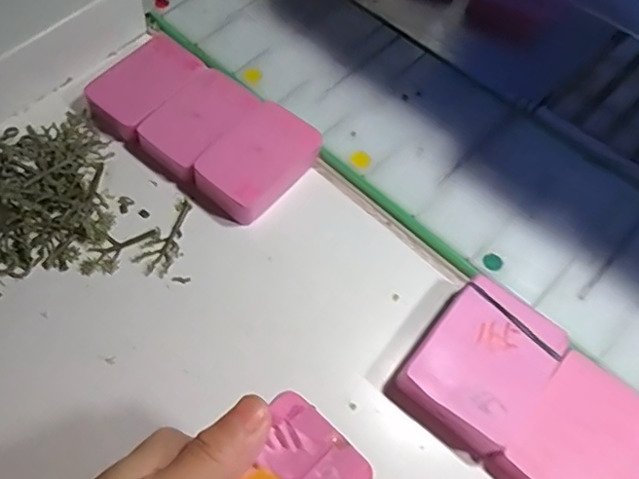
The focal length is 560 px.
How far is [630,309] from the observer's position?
0.324 m

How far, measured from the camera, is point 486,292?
301 millimetres

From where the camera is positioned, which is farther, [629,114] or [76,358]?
[629,114]

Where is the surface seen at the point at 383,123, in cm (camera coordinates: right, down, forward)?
(3.8, -7.4, 36.1)

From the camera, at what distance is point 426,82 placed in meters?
0.385

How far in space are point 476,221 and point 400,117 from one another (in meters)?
0.082

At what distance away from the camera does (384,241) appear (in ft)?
1.095

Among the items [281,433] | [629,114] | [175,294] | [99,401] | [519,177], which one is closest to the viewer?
[281,433]

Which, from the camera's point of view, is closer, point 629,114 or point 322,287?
point 322,287

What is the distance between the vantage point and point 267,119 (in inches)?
13.30

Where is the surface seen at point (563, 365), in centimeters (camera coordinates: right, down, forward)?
(11.6, 6.1, 29.4)

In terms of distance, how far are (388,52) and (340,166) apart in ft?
0.345

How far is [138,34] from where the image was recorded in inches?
14.88

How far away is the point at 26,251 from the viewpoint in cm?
29.2

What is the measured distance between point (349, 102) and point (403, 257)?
110 mm

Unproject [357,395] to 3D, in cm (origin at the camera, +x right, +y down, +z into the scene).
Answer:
(1.7, 7.8, 28.7)

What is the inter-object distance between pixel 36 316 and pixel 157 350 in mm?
69

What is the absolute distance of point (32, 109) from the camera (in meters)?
0.344

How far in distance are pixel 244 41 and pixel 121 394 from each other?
250mm

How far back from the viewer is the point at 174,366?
28.3 cm

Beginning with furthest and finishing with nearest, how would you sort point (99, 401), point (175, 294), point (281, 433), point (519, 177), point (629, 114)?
point (629, 114) → point (519, 177) → point (175, 294) → point (99, 401) → point (281, 433)

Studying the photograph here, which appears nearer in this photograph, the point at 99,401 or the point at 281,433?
the point at 281,433

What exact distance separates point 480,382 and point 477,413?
0.015 metres
